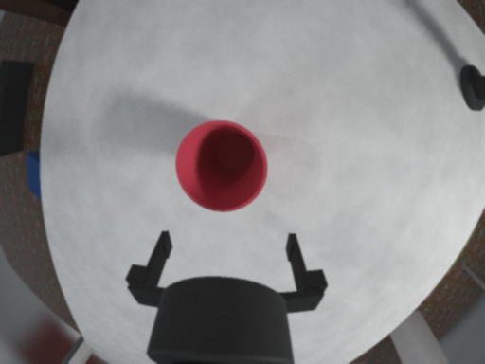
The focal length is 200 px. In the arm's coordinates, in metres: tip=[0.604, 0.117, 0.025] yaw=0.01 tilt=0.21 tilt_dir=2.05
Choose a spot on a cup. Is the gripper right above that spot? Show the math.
Cup: pixel (221, 166)
Where the gripper would land: (241, 193)
Offset right in the image ≈ -0.025 m
Offset up in the image ≈ 0.039 m
Image right, in the arm's axes = (cos(yaw), sin(yaw)) = (cos(0.01), sin(0.01)) = (1.000, 0.010)
Image up, in the arm's axes = (-sin(yaw), cos(yaw)) = (-0.010, 1.000)
Move = offset right * image right + offset up * image up = -0.025 * (1.000, 0.010) + 0.039 * (-0.010, 1.000) = (-0.025, 0.039) m
New position = tip + move = (0.604, 0.117) + (-0.025, 0.039) = (0.579, 0.156) m
Distance to move = sqrt((-0.025)^2 + 0.039^2) = 0.046 m
Lined up (within 0.02 m)? 0.046 >= 0.02, so no
